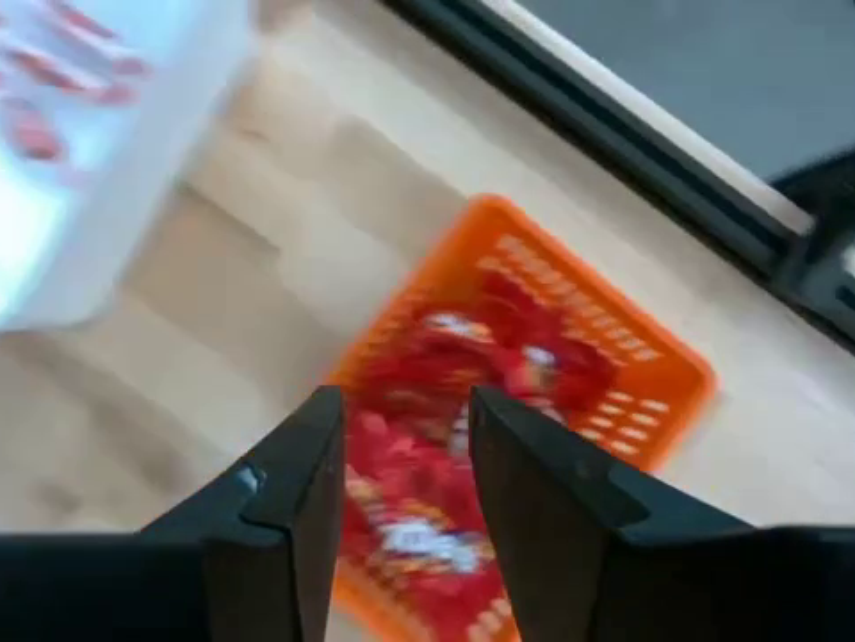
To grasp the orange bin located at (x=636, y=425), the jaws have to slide right.
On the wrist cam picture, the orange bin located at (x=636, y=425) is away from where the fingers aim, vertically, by 64 mm down.
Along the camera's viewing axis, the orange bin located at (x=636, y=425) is 227 mm out.
